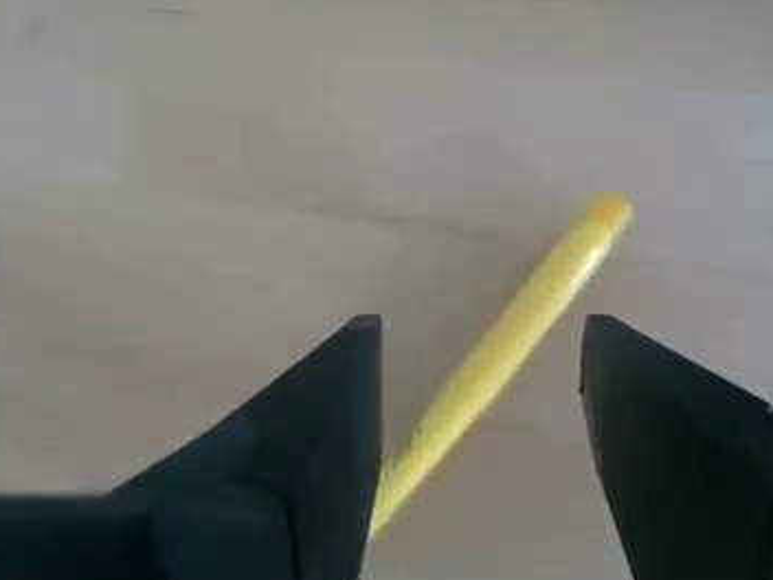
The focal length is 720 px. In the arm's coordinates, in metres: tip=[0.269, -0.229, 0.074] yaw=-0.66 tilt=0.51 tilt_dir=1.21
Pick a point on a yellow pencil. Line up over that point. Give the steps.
Yellow pencil: pixel (499, 361)
Going straight down, the gripper lands at: (516, 344)
Offset right in the image ≈ -0.004 m
Offset up in the image ≈ -0.004 m
Image right, in the arm's axes = (cos(yaw), sin(yaw)) = (cos(-0.66), sin(-0.66)) = (0.790, -0.613)
Image up, in the arm's axes = (-sin(yaw), cos(yaw)) = (0.613, 0.790)
Move = offset right * image right + offset up * image up = -0.004 * (0.790, -0.613) + (-0.004) * (0.613, 0.790) = (-0.006, -0.001) m
Target = tip + move = (0.269, -0.229) + (-0.006, -0.001) = (0.263, -0.230) m
Distance to move = sqrt((-0.006)^2 + (-0.001)^2) = 0.006 m
Already lined up (within 0.02 m)? 0.006 < 0.02, so yes
